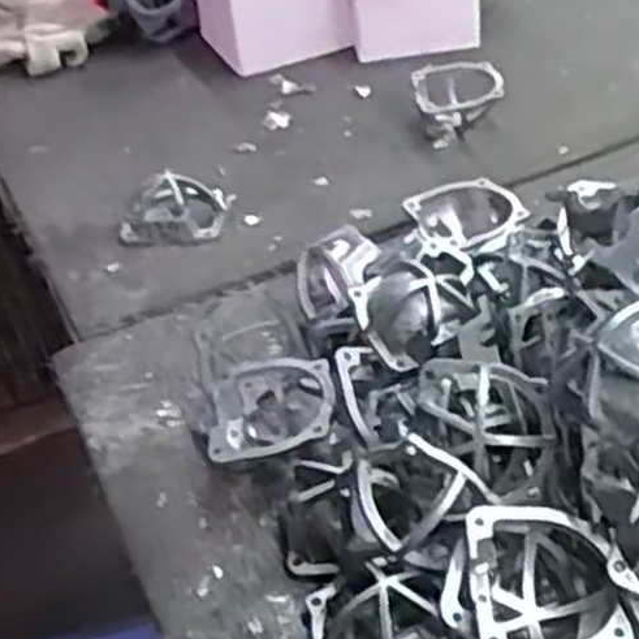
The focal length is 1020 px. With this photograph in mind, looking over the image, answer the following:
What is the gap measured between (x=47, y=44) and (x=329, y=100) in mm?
328

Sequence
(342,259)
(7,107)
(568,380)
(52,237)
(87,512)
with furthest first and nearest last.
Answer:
(87,512)
(7,107)
(52,237)
(342,259)
(568,380)

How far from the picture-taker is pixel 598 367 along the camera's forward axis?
1.667 feet

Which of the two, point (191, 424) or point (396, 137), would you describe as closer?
point (191, 424)

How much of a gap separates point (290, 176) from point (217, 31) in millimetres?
246

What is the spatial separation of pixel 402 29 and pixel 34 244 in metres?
0.433

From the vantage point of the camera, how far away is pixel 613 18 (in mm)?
1067

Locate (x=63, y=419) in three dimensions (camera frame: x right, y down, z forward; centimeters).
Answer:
(-39.9, 15.8, 161.5)

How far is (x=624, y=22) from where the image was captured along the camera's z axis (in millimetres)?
1068

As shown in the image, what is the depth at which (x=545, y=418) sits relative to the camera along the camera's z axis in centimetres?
57.2

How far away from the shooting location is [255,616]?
1.874ft

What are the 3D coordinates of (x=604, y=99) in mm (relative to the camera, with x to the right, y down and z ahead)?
(265, -203, 964)

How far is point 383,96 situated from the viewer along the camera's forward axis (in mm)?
1035

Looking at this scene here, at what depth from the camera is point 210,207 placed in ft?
2.934

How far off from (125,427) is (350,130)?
0.404 metres

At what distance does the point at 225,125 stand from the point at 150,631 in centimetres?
49.9

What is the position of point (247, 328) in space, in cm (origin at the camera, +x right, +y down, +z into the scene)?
(-4.9, 0.7, 70.9)

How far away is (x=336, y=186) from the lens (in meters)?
0.904

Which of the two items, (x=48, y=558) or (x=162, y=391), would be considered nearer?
(x=162, y=391)

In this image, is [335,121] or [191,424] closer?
[191,424]

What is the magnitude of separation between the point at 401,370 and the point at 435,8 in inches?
20.22

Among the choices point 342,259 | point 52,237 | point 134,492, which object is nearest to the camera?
point 134,492

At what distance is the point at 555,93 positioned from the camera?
97.3 cm
